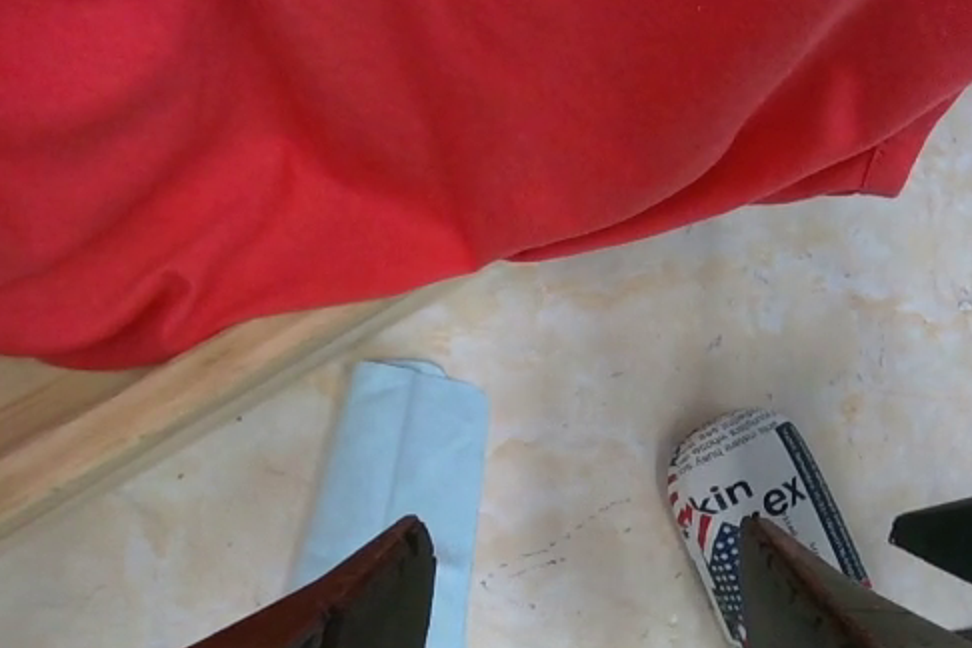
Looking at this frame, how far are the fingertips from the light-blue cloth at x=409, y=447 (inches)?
6.1

